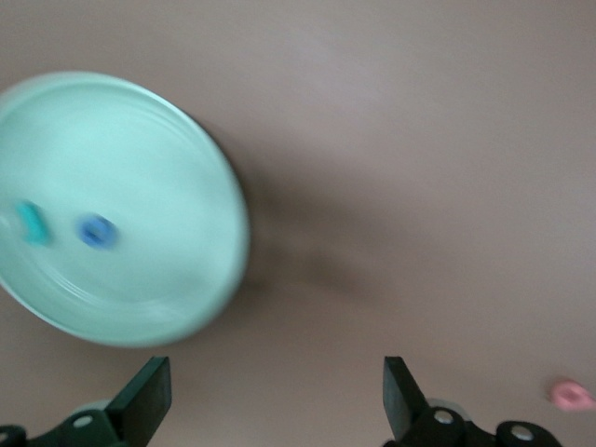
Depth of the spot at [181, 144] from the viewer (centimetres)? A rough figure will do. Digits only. 26
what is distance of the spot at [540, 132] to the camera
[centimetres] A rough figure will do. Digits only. 25
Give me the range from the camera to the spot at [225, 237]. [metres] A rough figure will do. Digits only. 0.28
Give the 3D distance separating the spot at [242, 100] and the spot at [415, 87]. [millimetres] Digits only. 121
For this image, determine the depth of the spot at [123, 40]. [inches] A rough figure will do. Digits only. 10
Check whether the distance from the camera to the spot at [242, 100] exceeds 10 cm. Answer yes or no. yes
